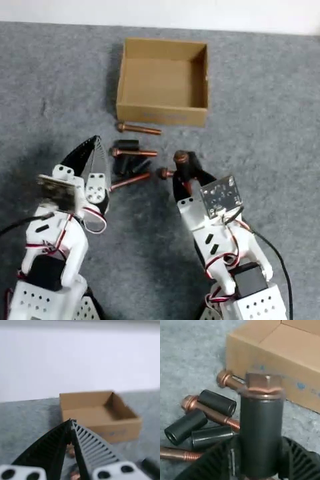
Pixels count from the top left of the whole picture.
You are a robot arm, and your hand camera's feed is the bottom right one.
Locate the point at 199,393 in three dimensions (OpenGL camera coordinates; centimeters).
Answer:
(-4.2, 0.7, -28.2)

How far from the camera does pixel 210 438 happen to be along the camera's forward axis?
22.9 cm

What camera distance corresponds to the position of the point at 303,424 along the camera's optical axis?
25.6 centimetres

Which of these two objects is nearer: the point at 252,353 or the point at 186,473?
the point at 186,473

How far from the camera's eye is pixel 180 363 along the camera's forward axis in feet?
1.03

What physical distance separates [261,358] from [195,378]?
81 millimetres

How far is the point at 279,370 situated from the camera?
257 millimetres

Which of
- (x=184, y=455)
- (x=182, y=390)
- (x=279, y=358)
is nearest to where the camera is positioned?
(x=184, y=455)

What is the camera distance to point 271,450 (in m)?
0.11

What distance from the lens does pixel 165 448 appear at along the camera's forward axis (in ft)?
0.74

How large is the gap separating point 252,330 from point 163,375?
0.371 feet

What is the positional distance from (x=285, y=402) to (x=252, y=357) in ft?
0.19

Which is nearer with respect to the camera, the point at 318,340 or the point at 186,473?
the point at 186,473

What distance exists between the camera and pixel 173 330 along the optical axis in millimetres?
362

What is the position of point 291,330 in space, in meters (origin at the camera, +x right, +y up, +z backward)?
(0.074, 0.100, -0.374)

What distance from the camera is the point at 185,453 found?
22.2 centimetres

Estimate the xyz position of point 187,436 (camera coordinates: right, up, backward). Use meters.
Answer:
(-0.044, -0.031, -0.234)

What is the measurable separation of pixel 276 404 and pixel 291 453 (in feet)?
0.08

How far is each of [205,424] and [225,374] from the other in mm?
64

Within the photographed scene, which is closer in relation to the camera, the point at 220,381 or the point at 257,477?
the point at 257,477

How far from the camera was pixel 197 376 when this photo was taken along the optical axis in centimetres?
30.1

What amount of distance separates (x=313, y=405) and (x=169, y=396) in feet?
0.48

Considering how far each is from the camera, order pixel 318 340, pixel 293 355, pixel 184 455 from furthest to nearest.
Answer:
pixel 318 340 → pixel 293 355 → pixel 184 455
